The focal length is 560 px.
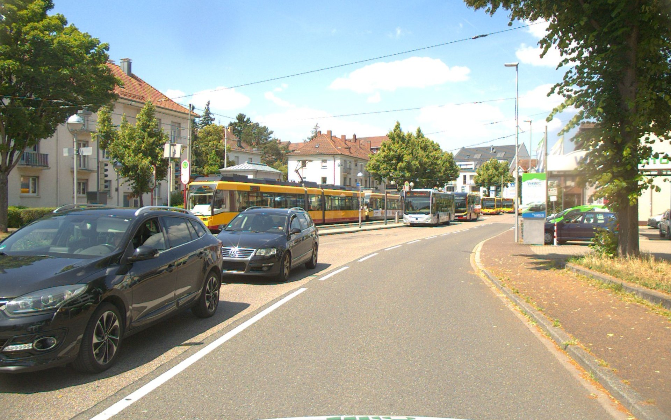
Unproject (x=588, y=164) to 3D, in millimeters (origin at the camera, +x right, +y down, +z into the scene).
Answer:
(5909, -962, 13479)

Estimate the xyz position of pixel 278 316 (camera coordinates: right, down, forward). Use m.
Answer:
(-0.88, 1.47, 7.91)

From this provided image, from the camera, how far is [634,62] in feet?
42.3

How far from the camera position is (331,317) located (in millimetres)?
7973

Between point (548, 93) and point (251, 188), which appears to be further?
point (251, 188)

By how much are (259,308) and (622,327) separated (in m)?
5.02

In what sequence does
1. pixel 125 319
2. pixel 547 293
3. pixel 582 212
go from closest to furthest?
pixel 125 319, pixel 547 293, pixel 582 212

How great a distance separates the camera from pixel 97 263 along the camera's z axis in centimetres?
535

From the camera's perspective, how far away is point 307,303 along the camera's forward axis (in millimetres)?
9035

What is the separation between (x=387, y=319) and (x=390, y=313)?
1.33ft

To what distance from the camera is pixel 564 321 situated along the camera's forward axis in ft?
24.7

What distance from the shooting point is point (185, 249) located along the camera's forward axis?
7.16 meters

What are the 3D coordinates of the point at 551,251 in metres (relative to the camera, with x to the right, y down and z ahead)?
(7.68, 1.55, 20.55)

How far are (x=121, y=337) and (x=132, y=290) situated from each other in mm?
440

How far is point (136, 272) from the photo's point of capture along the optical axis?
19.7ft

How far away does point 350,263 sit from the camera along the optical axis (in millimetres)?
15916

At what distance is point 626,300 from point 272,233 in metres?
6.85

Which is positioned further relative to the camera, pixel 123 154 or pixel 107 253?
pixel 123 154

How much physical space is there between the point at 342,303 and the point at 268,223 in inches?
234

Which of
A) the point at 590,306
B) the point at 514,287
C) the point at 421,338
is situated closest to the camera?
the point at 421,338

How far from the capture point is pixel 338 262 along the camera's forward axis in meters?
16.1

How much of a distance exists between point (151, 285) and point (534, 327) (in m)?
4.99

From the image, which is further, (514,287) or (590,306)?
(514,287)
